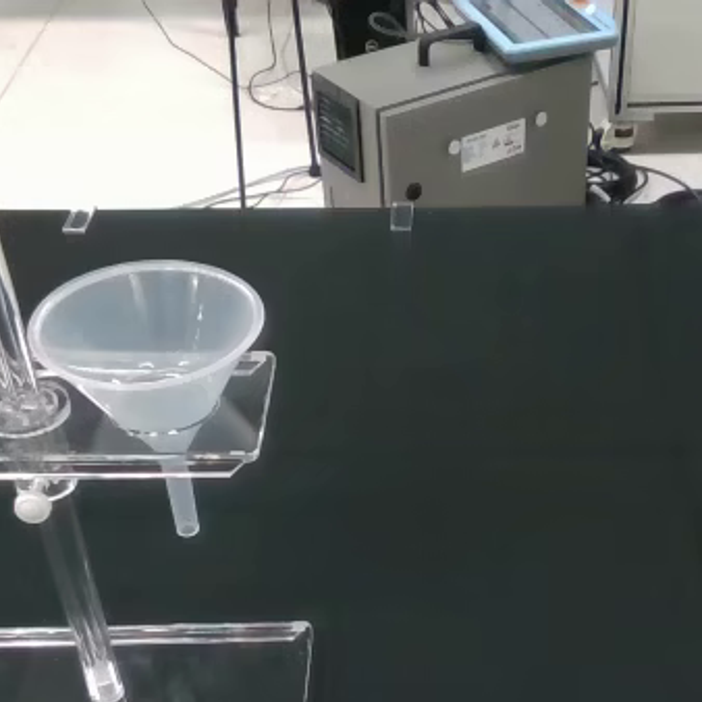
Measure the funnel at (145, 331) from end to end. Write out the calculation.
True size ≈ 8.0 cm
Edges: (68, 283), (228, 383)
Size in pixels = sqrt((228 - 68)^2 + (383 - 283)^2) = 189 px
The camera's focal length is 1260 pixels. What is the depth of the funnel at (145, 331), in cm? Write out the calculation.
Distance from the camera = focal length * true size / size in pixels = 1260 * 8.0 / 189 = 53.3 cm
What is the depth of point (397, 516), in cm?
75.4
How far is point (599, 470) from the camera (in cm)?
78.7
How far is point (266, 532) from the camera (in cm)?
74.2
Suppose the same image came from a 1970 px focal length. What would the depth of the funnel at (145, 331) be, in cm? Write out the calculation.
Distance from the camera = focal length * true size / size in pixels = 1970 * 8.0 / 189 = 83.4 cm
